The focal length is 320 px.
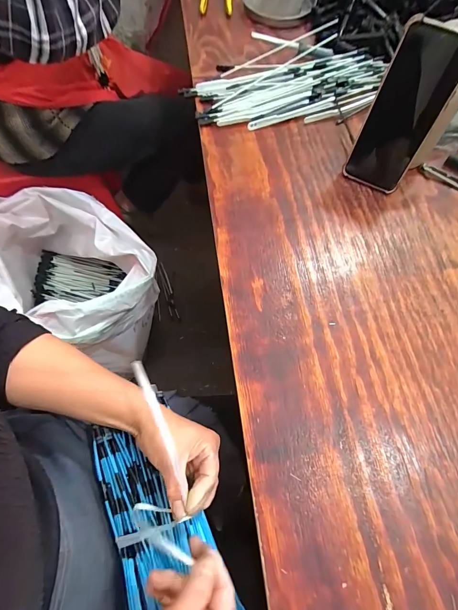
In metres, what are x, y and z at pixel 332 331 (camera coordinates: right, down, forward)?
(0.120, 0.032, 0.366)

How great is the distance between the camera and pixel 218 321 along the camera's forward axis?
1132 millimetres

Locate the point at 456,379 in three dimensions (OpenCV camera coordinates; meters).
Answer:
(0.252, 0.084, 0.343)

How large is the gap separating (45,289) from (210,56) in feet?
2.233

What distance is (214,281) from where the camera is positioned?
3.897 feet

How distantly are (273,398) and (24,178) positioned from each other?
2.635 feet

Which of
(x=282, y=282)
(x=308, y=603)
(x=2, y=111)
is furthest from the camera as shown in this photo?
(x=2, y=111)

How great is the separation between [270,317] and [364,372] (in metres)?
0.120

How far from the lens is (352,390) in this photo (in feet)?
1.104

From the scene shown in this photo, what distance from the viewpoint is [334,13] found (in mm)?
602

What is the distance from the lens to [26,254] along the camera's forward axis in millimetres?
932

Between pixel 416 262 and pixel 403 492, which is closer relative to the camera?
pixel 403 492

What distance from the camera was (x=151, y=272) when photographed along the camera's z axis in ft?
2.311

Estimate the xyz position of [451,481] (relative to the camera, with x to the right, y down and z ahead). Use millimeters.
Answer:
(222, 177, 301)

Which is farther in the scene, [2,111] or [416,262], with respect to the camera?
[2,111]

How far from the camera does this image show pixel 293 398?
1.088 ft

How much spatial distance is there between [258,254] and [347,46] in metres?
0.419

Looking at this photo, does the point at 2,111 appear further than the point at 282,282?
Yes

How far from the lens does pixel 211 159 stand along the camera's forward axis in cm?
47.2

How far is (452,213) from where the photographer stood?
0.442 meters

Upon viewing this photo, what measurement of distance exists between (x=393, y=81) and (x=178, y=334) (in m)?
0.919

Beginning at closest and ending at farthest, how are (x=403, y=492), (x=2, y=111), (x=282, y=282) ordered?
1. (x=403, y=492)
2. (x=282, y=282)
3. (x=2, y=111)

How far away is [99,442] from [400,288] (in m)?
0.402
